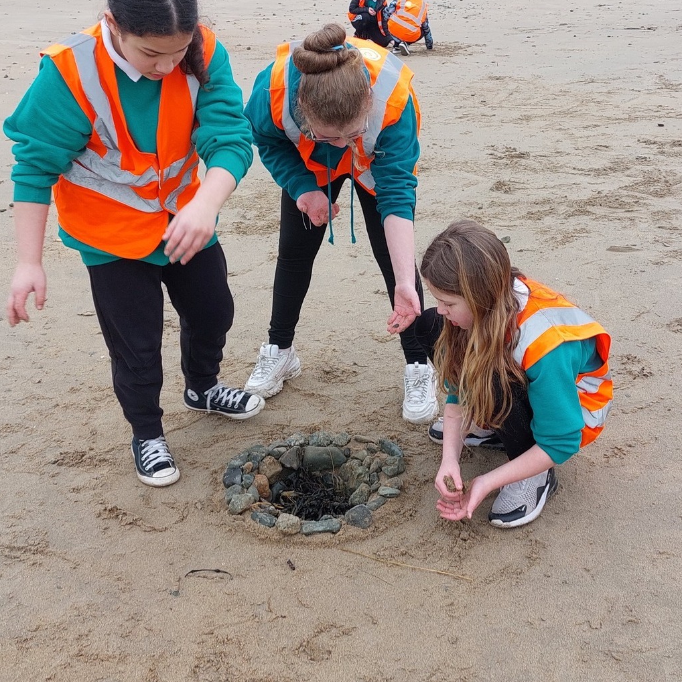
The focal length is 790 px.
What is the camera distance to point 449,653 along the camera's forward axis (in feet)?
6.94

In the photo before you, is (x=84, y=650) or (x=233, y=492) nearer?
(x=84, y=650)

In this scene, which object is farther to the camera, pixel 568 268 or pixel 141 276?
pixel 568 268

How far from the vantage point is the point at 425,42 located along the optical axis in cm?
1020

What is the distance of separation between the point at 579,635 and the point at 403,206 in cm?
142

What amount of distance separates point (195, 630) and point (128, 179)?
1.31 meters

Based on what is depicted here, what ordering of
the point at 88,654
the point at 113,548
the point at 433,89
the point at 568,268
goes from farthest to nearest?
1. the point at 433,89
2. the point at 568,268
3. the point at 113,548
4. the point at 88,654

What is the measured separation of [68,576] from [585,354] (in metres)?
1.72

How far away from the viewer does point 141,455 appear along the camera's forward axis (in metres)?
2.83

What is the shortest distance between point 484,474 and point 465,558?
12.7 inches

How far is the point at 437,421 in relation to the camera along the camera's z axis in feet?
10.0

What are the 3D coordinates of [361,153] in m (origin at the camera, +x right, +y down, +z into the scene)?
(0.07, -0.64, 2.68)

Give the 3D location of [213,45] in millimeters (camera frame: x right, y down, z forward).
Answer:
(-378, -877, 2323)

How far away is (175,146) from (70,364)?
1584 mm

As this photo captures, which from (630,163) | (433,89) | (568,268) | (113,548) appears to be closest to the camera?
(113,548)

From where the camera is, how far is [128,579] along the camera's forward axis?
2406 millimetres

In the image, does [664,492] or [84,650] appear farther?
[664,492]

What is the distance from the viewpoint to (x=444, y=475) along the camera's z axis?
247 cm

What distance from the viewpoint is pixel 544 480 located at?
2576 mm

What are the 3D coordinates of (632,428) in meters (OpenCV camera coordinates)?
(1.09, 0.33, 2.98)

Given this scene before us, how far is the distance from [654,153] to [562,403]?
404 centimetres

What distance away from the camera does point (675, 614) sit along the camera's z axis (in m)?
2.19

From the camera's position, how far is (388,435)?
3077 millimetres
